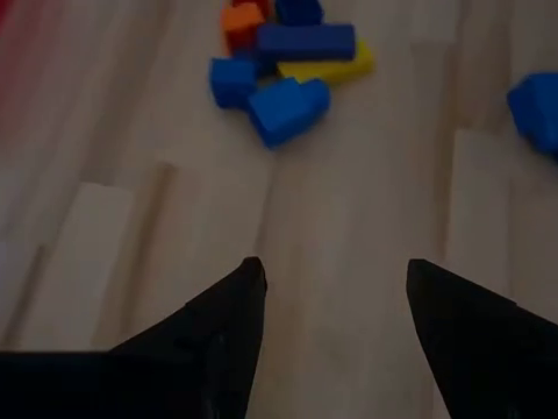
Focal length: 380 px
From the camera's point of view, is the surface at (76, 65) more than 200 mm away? Yes
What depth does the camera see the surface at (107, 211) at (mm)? About 279 mm.
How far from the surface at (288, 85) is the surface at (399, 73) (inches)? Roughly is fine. It comes to 4 in.
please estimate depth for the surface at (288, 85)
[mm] 275 mm.
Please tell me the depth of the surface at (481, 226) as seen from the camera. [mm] 281 mm from the camera.
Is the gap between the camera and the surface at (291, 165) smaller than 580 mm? Yes
